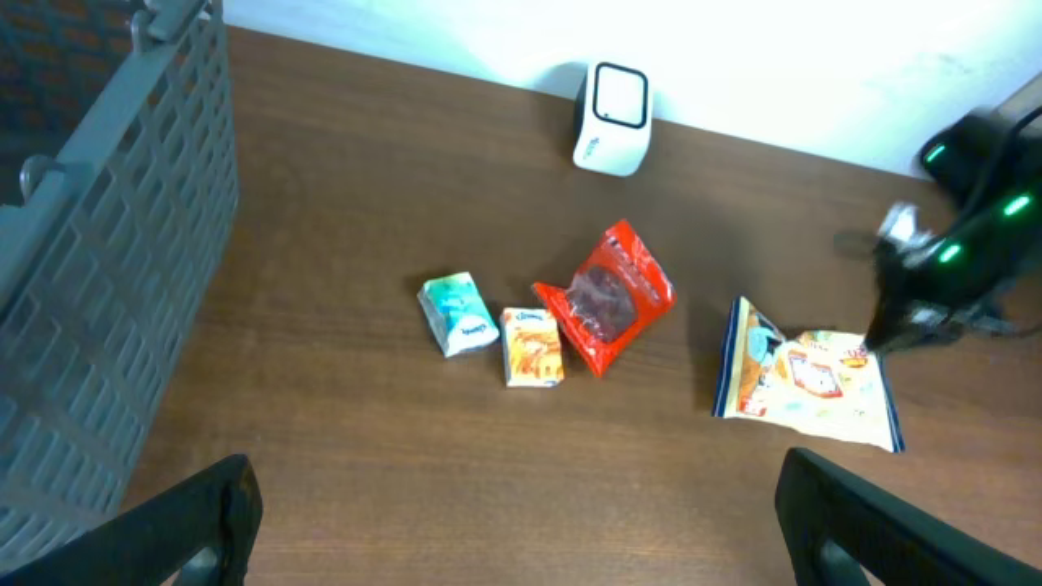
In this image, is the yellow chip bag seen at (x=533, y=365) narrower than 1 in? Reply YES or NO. NO
